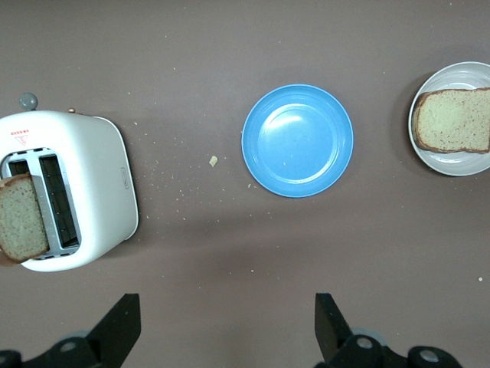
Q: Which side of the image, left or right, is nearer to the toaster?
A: Left
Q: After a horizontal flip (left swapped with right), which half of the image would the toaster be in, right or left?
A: Right
